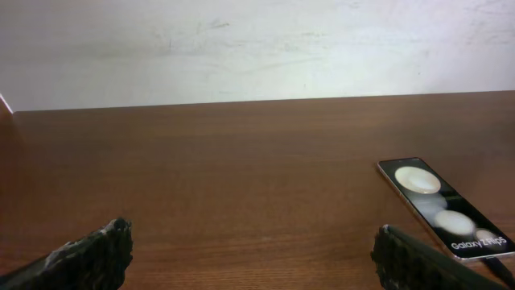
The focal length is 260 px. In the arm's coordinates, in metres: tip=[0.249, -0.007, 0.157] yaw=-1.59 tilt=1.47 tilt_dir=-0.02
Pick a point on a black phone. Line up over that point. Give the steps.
Black phone: pixel (467, 233)
Where the gripper would land: below the picture
Error right in the picture ≈ 0.225 m
Error up in the picture ≈ 0.128 m
Picture right, in the arm's axes = (cos(yaw), sin(yaw)) = (cos(-1.59), sin(-1.59)) = (-0.019, -1.000)
Picture up, in the arm's axes = (-sin(yaw), cos(yaw)) = (1.000, -0.019)
Move = error right × picture right + error up × picture up = 0.225 × (-0.019, -1.000) + 0.128 × (1.000, -0.019) = (0.124, -0.227) m
Goal = tip + move = (0.249, -0.007) + (0.124, -0.227) = (0.373, -0.234) m
Length of the move = √(0.124² + (-0.227)²) = 0.259 m
Lined up before the move (within 0.02 m)? 0.259 ≥ 0.02, so no
